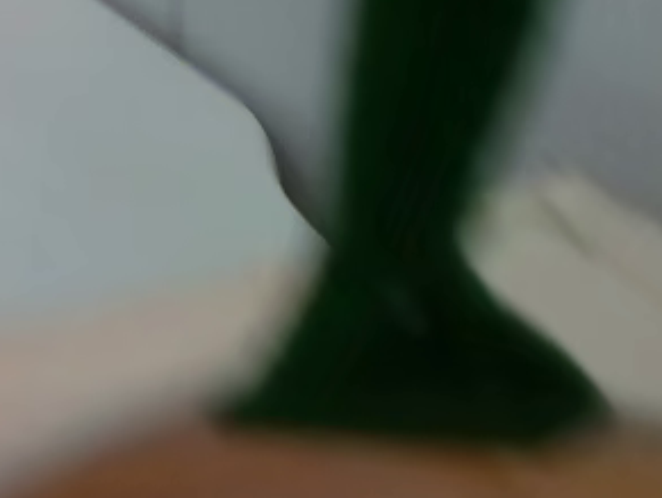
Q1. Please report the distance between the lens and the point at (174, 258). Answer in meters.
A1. 0.418

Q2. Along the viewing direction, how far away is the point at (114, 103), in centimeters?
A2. 47.1

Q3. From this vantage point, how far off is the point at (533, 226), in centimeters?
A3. 39.2

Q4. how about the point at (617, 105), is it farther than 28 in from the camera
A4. nope

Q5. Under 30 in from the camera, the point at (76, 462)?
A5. yep

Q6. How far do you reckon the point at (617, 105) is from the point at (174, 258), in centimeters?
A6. 14.1

